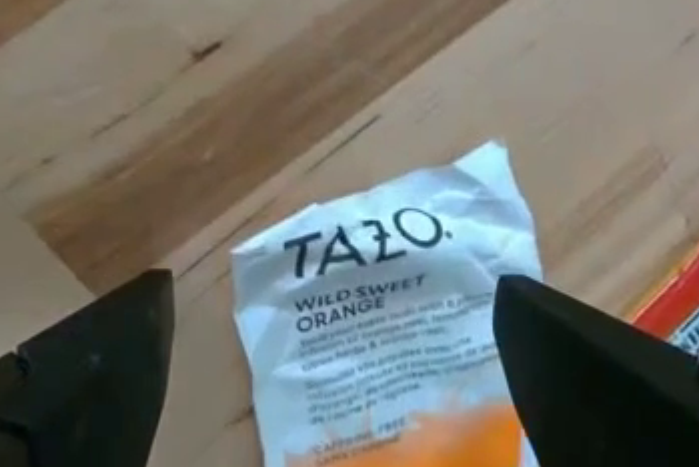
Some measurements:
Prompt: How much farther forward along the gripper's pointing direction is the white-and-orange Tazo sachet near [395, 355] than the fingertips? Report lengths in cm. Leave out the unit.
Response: 1.6

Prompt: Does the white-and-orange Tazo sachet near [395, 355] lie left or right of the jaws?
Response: right

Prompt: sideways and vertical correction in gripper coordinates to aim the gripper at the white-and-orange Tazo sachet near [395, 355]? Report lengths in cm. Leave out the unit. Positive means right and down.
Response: (1.1, 2.1)

